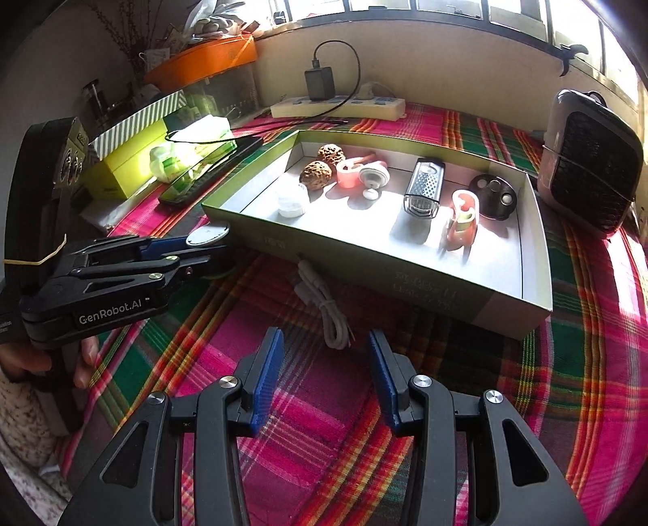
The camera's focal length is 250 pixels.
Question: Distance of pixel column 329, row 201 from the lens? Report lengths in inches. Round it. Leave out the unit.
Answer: 8

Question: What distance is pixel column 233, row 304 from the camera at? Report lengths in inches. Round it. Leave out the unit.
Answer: 6

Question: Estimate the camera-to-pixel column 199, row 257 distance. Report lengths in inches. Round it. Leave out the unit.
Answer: 6

